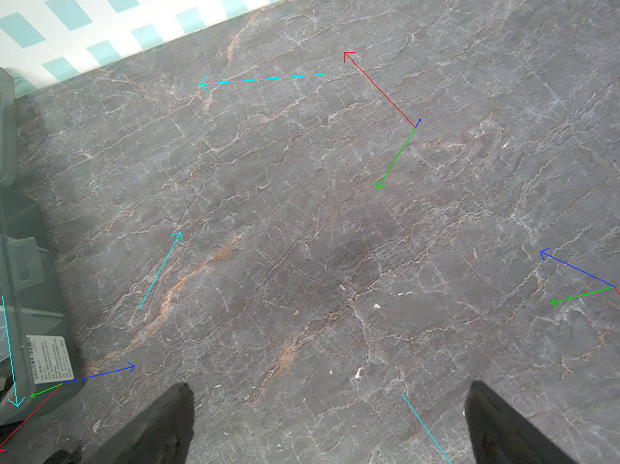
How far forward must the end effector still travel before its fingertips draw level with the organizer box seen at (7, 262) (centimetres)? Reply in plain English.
About 12.5cm along the axis.

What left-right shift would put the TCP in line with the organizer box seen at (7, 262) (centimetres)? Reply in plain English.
My estimate is 24.2cm left.

